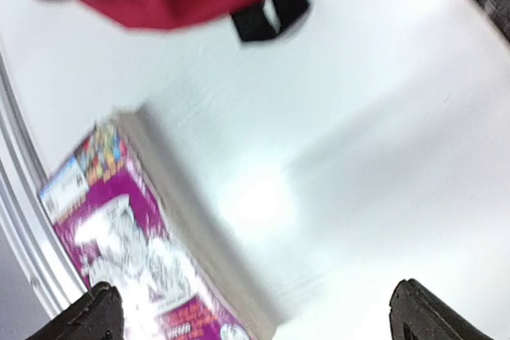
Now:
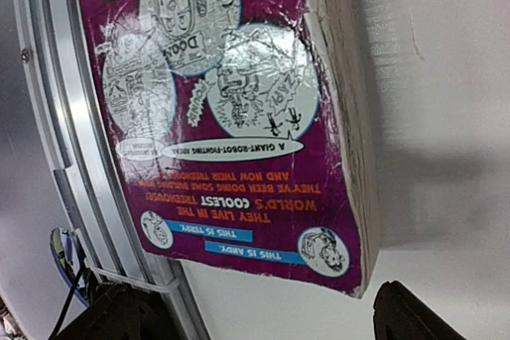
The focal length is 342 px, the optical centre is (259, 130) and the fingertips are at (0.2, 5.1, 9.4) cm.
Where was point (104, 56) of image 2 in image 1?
[88, 275]
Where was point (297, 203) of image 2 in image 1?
[209, 318]
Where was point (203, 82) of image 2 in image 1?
[143, 275]
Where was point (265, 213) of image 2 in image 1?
[199, 329]
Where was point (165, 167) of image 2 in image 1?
[143, 325]
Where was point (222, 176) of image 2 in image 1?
[171, 318]
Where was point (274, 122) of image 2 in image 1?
[180, 284]
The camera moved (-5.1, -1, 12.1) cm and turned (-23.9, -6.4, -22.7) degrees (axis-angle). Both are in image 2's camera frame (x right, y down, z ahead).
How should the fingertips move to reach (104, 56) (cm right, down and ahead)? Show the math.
Same point in image 1: (88, 275)
Lens distortion: too large to triangulate
Depth by eye ~ 15.2 cm
Right of the camera ~ -7.5 cm
Down from the camera ~ -3.6 cm
Offset = (right, down, depth) - fingertips = (-7.5, -3.6, 15.2) - (0.2, 5.1, 9.4) = (-7.7, -8.7, 5.8) cm
Between the fingers? no
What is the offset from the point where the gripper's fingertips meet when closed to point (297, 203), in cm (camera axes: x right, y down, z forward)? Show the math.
Same point in image 1: (209, 318)
Lens distortion: too large to triangulate
Depth by eye ~ 12.2 cm
Right of the camera = (x - centre x) * depth / focal length = (297 - 259) * 12.2 / 342 = 1.4 cm
Down from the camera = (y - centre y) * depth / focal length = (203 - 130) * 12.2 / 342 = 2.6 cm
Offset = (right, down, depth) - fingertips = (1.4, 2.6, 12.2) - (0.2, 5.1, 9.4) = (1.2, -2.5, 2.8) cm
Between the fingers? no
